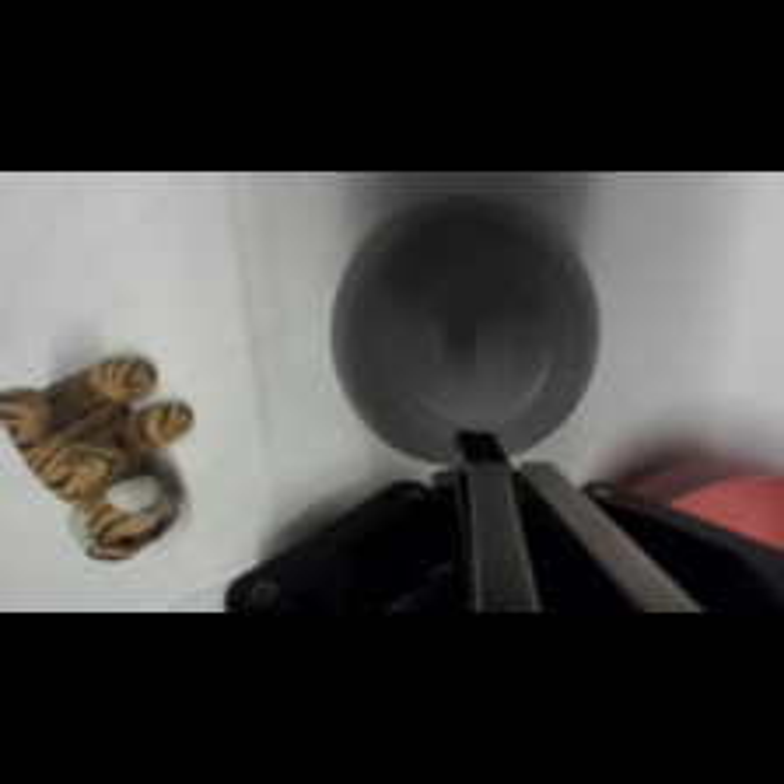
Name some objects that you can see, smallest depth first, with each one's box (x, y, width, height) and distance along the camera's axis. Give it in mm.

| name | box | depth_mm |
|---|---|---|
| tiger plush toy | [0, 357, 192, 203] | 270 |
| red bowl | [634, 462, 150, 88] | 301 |

